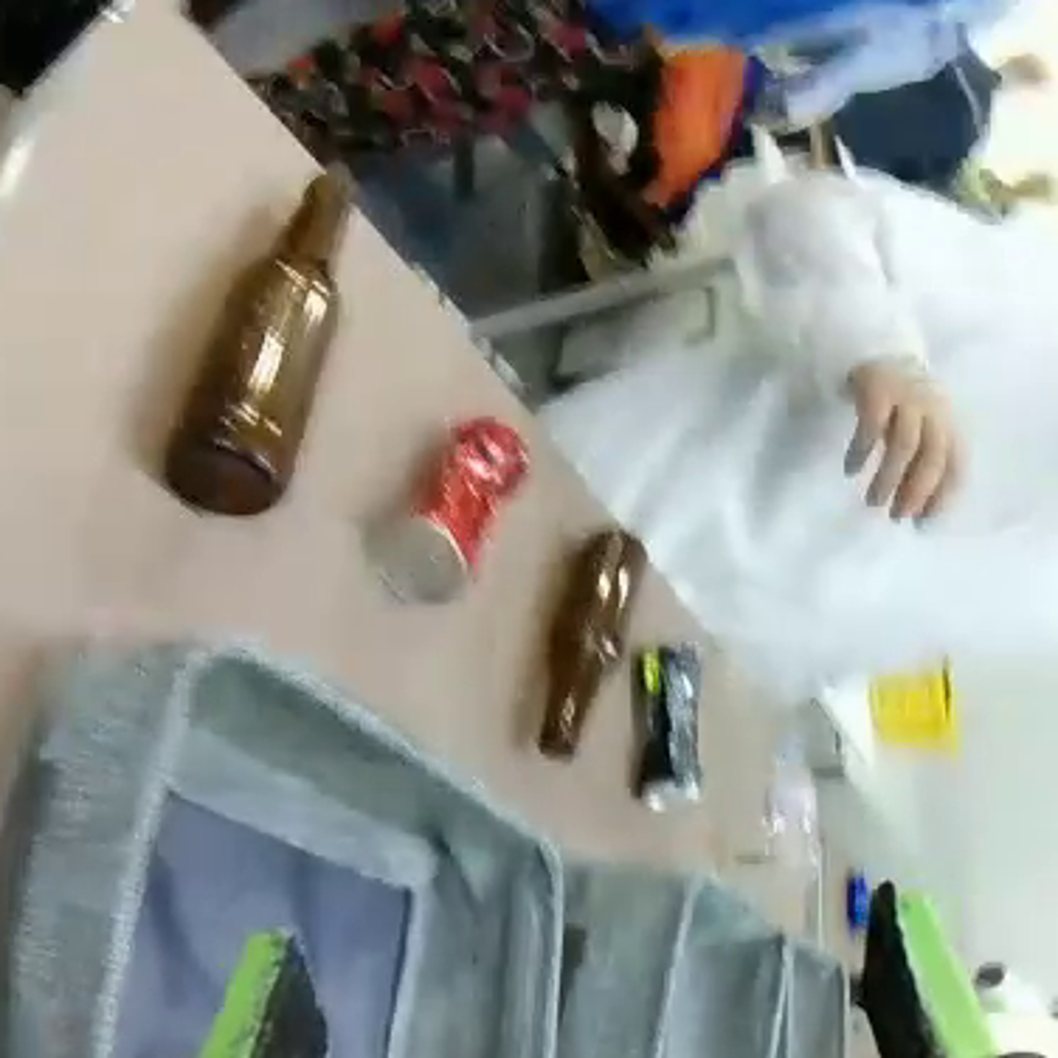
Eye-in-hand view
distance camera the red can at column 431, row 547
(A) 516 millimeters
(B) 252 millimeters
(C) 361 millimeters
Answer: A
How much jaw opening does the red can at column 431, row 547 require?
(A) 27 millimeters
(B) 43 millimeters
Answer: B
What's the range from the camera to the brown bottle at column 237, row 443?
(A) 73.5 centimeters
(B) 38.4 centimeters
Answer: B
